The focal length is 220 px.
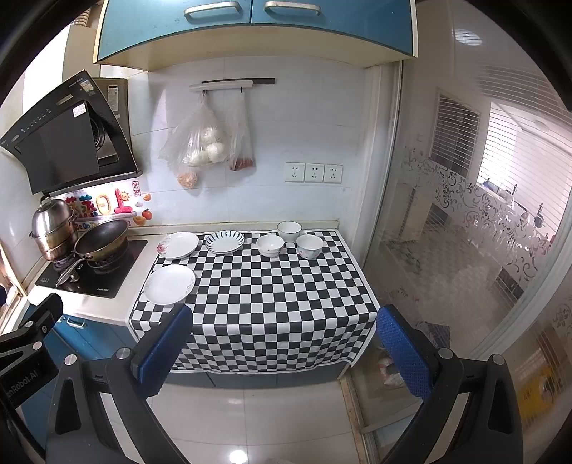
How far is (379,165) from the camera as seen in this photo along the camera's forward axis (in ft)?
2.43

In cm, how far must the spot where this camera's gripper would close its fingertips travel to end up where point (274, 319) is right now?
51.2

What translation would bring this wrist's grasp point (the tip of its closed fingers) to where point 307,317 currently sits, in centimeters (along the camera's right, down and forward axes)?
(6.2, 18.8, 48.4)

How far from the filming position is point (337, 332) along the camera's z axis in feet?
2.08

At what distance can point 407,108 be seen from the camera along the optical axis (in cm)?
54.3

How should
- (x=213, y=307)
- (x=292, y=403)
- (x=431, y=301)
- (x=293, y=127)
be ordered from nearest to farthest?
(x=431, y=301)
(x=213, y=307)
(x=293, y=127)
(x=292, y=403)

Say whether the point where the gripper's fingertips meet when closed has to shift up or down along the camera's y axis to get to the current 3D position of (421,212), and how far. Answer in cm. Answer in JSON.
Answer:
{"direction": "up", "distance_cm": 12.0}

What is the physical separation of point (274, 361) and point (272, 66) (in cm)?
105.8

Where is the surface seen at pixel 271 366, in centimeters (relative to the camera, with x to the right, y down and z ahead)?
(-5.3, 46.0, 71.1)

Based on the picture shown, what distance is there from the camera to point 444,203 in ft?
1.52

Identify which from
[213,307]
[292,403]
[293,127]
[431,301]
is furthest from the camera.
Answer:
[292,403]

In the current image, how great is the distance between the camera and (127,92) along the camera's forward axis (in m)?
0.56

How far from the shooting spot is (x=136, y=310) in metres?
0.56

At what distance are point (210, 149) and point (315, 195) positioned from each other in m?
0.48

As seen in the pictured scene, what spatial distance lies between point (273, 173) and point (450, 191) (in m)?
0.65

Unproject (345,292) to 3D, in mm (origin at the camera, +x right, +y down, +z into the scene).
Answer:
(198, 172, 704)

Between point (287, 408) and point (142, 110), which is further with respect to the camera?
point (287, 408)

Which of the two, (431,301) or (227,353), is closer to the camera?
(431,301)

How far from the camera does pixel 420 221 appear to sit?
0.58m

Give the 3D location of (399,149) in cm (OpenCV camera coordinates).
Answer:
(39.4, -31.7, 64.3)

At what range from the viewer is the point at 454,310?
412 mm

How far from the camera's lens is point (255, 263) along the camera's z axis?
0.81 m

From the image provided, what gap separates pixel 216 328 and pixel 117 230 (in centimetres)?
64.9

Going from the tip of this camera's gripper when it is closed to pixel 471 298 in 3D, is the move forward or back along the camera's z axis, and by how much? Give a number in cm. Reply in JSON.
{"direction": "forward", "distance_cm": 23.4}

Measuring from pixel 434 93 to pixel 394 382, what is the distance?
3.072 feet

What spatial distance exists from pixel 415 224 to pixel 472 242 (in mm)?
239

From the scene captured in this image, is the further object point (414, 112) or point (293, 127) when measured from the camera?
point (293, 127)
